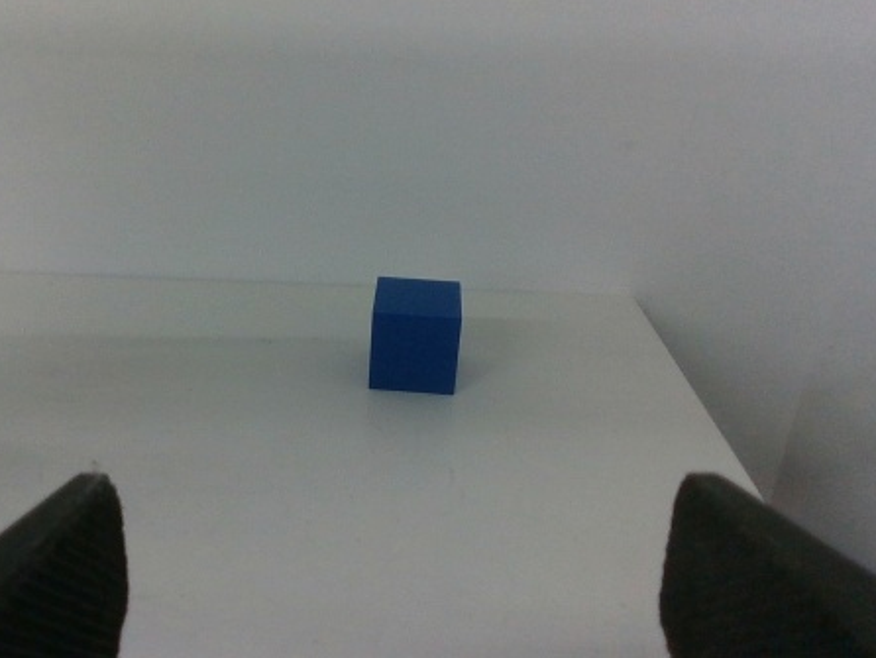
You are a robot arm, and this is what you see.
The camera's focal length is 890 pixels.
### depth of the blue cube at (417,313)
A: 19 inches
B: 45 inches
C: 29 inches
A

### Before grasping the blue cube at (417,313), does the gripper need to go left?
A: No
B: Yes
A

